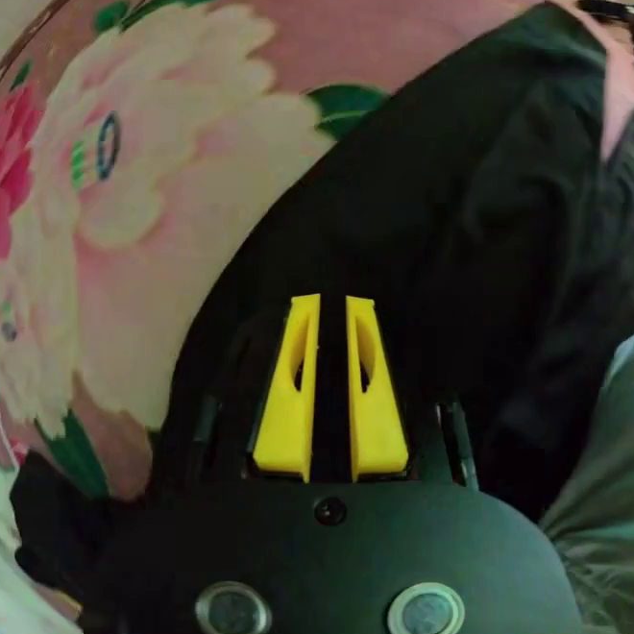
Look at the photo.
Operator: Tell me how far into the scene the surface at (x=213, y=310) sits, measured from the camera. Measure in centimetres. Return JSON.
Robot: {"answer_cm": 24.4}
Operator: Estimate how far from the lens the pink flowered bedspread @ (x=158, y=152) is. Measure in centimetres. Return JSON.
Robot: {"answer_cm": 24.5}
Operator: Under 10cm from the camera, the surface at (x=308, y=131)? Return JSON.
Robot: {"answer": false}
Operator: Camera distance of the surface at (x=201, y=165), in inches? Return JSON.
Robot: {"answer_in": 9.6}
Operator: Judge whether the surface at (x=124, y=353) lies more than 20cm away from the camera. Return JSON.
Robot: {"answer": true}
